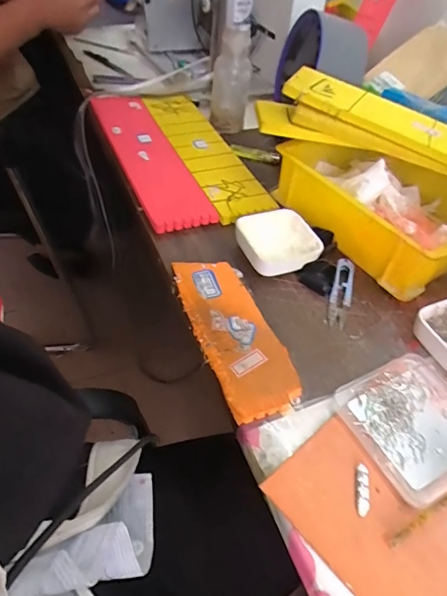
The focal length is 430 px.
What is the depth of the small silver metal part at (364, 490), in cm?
32.1
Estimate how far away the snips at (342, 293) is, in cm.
46.5
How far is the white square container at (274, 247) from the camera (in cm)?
49.5
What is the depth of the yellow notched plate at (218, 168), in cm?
63.4
